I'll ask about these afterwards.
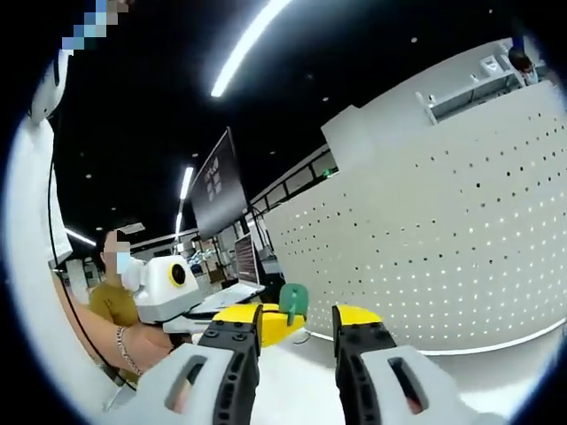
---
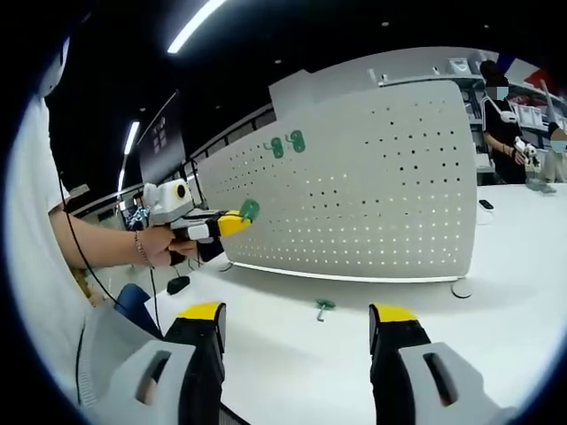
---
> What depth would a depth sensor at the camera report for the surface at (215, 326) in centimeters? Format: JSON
{"estimate_cm": 7.8}
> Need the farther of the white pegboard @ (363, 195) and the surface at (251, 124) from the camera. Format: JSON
{"estimate": "surface at (251, 124)"}
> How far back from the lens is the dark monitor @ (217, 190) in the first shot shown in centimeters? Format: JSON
{"estimate_cm": 76.9}
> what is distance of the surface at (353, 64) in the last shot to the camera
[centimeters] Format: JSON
{"estimate_cm": 199.5}
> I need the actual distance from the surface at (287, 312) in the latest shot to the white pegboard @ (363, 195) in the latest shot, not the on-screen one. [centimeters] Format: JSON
{"estimate_cm": 27.3}
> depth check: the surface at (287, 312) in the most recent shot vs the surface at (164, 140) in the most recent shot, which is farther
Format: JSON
{"estimate": "surface at (164, 140) in the most recent shot"}
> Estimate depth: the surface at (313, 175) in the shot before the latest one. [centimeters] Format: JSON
{"estimate_cm": 398.2}
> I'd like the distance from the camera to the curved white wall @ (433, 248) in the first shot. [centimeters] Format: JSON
{"estimate_cm": 20.6}
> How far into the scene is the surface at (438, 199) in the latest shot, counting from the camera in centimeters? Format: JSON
{"estimate_cm": 24.6}
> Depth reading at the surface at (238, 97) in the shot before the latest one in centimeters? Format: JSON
{"estimate_cm": 193.9}
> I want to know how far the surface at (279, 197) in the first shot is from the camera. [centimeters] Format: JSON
{"estimate_cm": 493.6}
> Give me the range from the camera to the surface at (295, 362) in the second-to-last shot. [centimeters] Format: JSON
{"estimate_cm": 35.4}
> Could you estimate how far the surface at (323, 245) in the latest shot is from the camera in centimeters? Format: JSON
{"estimate_cm": 40.5}
